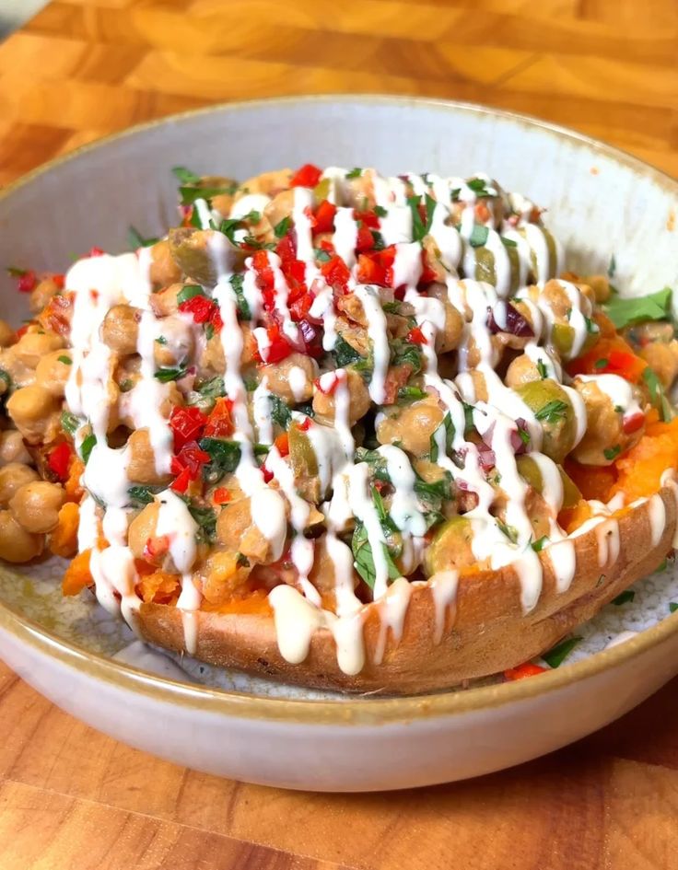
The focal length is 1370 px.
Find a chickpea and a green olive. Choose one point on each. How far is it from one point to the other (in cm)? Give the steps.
Chickpea: at (602, 427), depth ≈ 24.3 cm
Green olive: at (552, 416), depth ≈ 23.6 cm
Offset in the image plane ≈ 1.0 cm
Depth offset = 24.3 - 23.6 = 0.7 cm
Straight-line distance = √(offset in the image plane² + depth offset²) = √(1.0² + 0.7²) = 1.2 cm
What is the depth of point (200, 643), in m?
0.227
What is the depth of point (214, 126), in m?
0.324
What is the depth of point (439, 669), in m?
0.228
